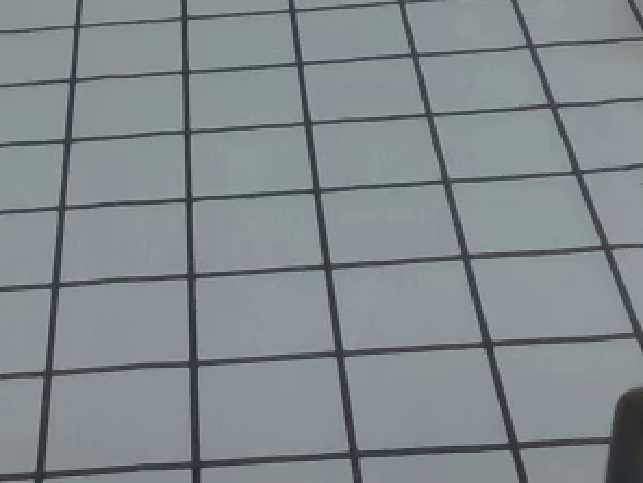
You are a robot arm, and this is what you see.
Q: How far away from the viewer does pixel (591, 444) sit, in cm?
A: 44.9
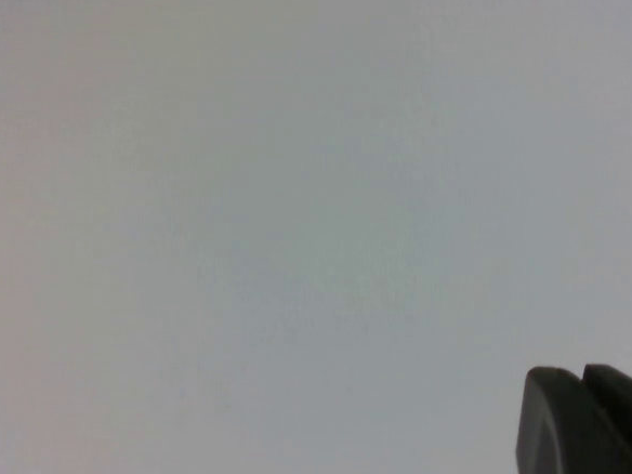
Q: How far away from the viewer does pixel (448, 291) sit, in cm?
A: 46.1
